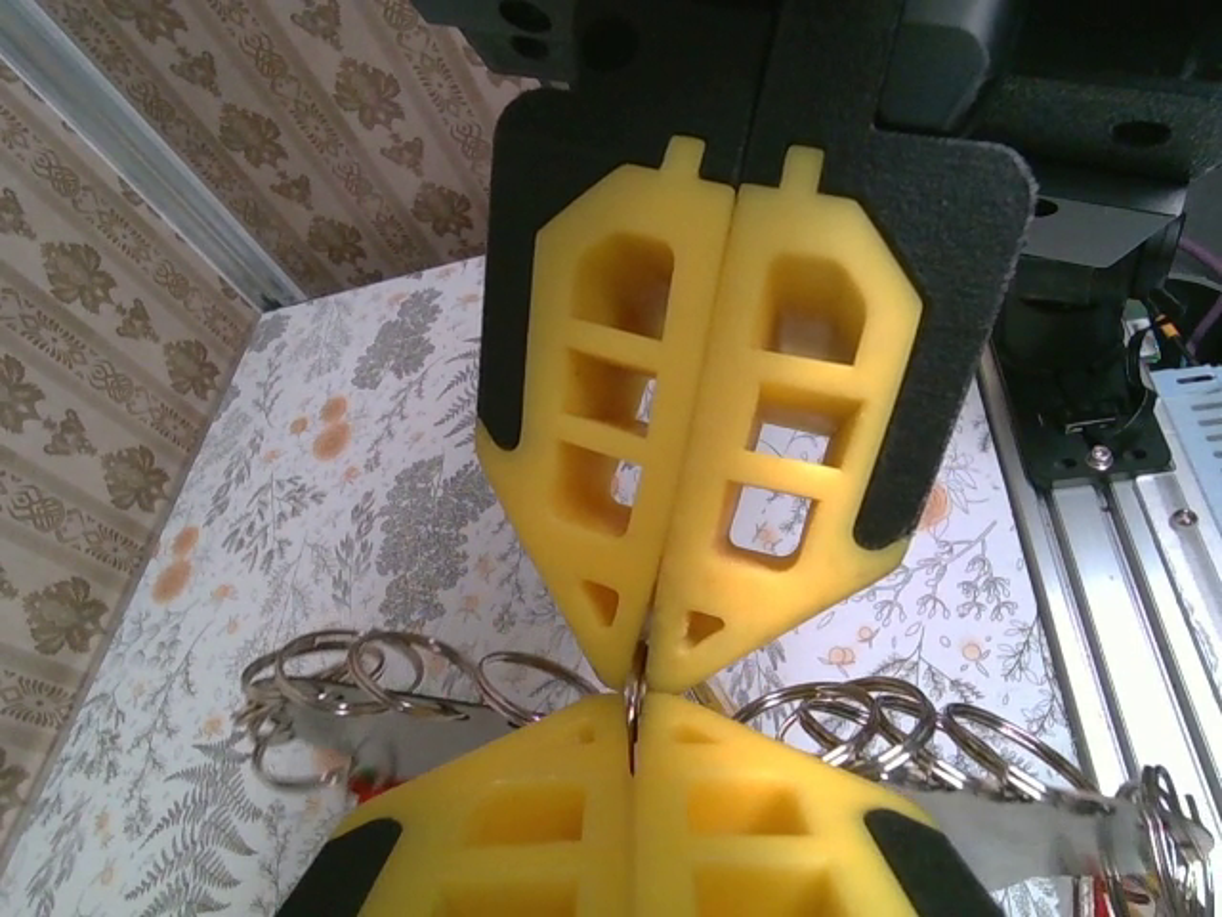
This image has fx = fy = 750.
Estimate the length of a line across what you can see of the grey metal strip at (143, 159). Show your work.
Real span ≈ 5.5 cm
Edge pixels: (125, 178), (163, 140)
Apparent span = √((163 − 125)² + (178 − 140)²) = 54 px
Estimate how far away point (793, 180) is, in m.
0.071
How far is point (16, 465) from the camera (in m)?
0.617
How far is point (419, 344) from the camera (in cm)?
71.4
